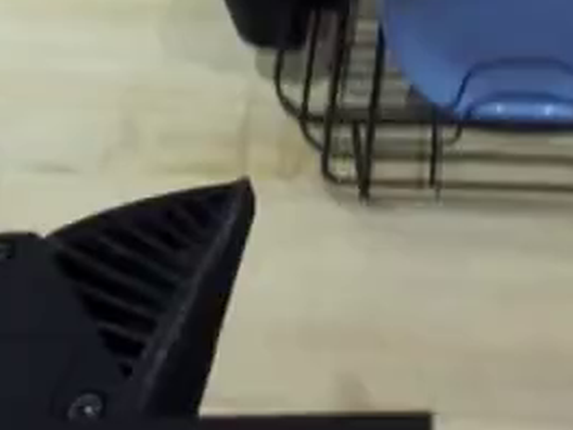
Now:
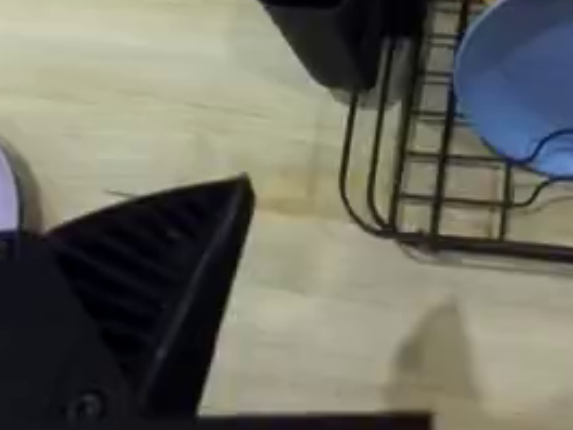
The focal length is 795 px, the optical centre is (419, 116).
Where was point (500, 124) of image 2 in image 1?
[425, 65]
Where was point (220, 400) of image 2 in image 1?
hidden
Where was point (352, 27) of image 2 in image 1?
out of view
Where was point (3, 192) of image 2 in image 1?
out of view
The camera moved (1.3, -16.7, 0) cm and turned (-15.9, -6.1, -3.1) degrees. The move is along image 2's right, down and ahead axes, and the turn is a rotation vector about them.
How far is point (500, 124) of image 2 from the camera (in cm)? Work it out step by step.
Same point in image 1: (425, 65)
Lens distortion: small
Without the rotation = (425, 65) rotated by (15.9, 6.1, 3.1) degrees = (523, -165)
Parallax in y = -165 - 124 = -289 px
Pixels from centre = -165 - 116 = -281 px
Depth = (focal length * move down - pixels from centre * move ahead) / parallax = (795 * (-16.7) - (-281) * 0) / (-289) = (-13276.5 - 0) / (-289) = -13276.5 / (-289) = 45.9 cm
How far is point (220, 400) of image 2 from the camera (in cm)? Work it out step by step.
Same point in image 1: hidden, so can't triangulate
Estimated depth ≈ 45.0 cm
